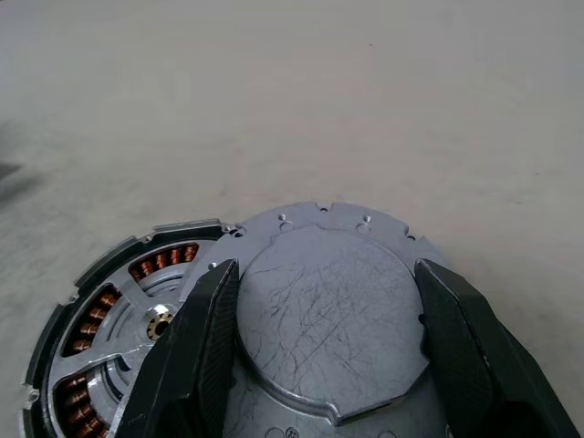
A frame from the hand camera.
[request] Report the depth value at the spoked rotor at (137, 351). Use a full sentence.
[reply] Looking through the camera, the spoked rotor at (137, 351) is about 10.7 centimeters away.
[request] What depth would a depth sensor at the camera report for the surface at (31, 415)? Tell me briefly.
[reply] The depth of the surface at (31, 415) is 10.2 centimeters.
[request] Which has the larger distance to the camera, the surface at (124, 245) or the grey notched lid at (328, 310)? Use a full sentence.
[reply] Of the two, the surface at (124, 245) and the grey notched lid at (328, 310), the farther is the surface at (124, 245).
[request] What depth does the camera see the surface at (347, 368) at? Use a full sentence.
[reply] Along the camera's viewing axis, the surface at (347, 368) is 8.3 centimeters out.
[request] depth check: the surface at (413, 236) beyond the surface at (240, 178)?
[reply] no
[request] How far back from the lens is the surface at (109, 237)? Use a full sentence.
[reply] The z-distance from the camera to the surface at (109, 237) is 15.6 centimeters.
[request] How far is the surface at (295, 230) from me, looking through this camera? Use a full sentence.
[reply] The surface at (295, 230) has a depth from the camera of 11.4 centimeters.
